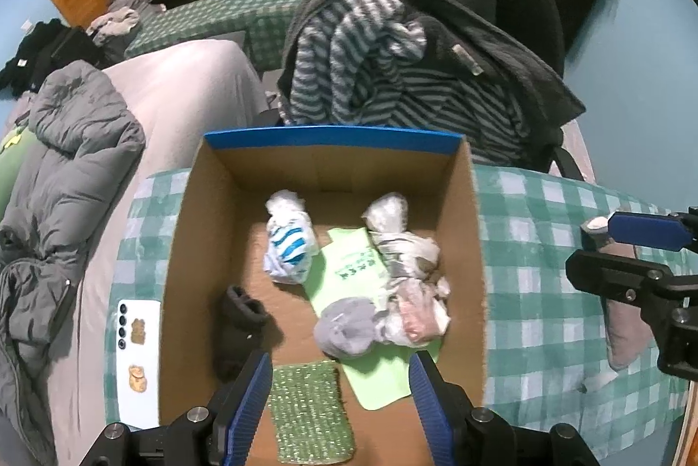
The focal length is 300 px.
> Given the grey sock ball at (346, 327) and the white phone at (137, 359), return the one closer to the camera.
The grey sock ball.
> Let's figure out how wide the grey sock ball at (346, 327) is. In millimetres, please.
54 millimetres.
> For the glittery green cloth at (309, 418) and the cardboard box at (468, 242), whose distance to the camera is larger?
The glittery green cloth.
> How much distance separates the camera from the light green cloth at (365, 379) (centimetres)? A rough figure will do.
28 centimetres.
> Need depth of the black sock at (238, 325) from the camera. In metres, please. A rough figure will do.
0.26 metres.
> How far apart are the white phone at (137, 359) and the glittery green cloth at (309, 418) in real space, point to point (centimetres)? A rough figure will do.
22 centimetres.
